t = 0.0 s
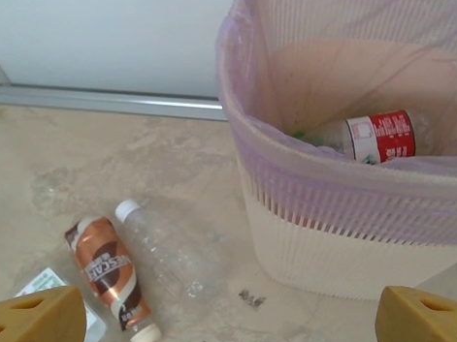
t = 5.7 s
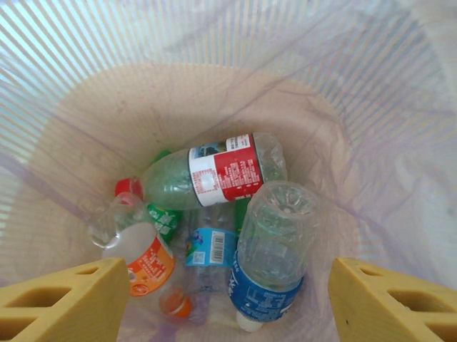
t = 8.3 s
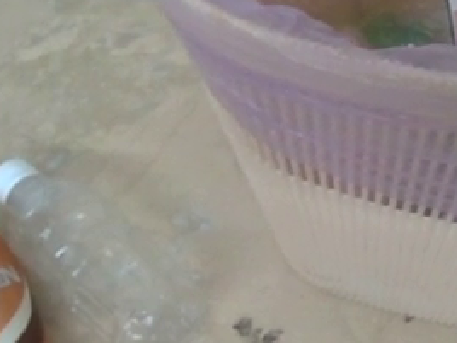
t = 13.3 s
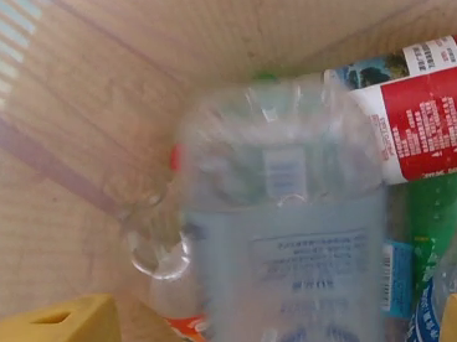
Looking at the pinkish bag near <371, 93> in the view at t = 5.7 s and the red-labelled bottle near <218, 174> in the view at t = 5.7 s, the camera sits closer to the pinkish bag.
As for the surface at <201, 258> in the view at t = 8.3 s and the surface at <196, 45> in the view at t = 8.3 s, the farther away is the surface at <201, 258> in the view at t = 8.3 s.
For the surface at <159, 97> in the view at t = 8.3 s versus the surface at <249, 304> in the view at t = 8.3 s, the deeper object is the surface at <159, 97> in the view at t = 8.3 s.
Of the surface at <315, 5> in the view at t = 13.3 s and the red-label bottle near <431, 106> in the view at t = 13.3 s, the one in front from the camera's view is the red-label bottle near <431, 106> in the view at t = 13.3 s.
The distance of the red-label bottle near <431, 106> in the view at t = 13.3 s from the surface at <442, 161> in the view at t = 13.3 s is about 2.6 cm.
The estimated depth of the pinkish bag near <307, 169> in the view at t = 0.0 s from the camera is 21.9 cm.
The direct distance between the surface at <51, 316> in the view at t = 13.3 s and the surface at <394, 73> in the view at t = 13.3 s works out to 17.0 cm.
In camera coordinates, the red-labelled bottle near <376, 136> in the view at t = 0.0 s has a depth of 42.3 cm.
